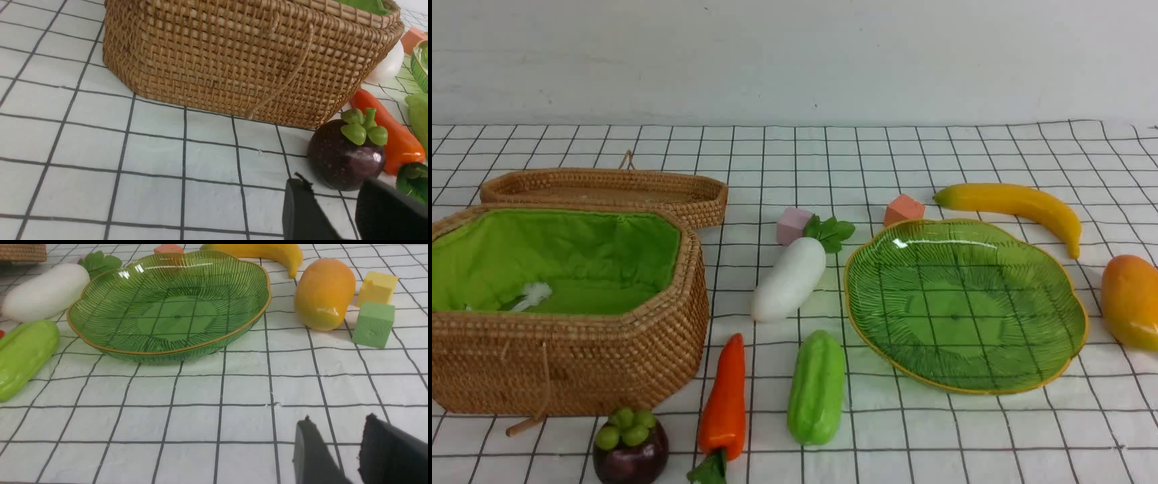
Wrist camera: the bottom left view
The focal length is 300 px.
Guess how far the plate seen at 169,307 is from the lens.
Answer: I'd estimate 428 millimeters.
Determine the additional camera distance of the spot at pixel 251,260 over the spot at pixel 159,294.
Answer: Approximately 71 millimeters.
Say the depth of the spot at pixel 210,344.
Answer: It's roughly 298 millimeters from the lens.
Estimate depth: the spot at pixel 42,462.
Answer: It's 258 millimeters away.
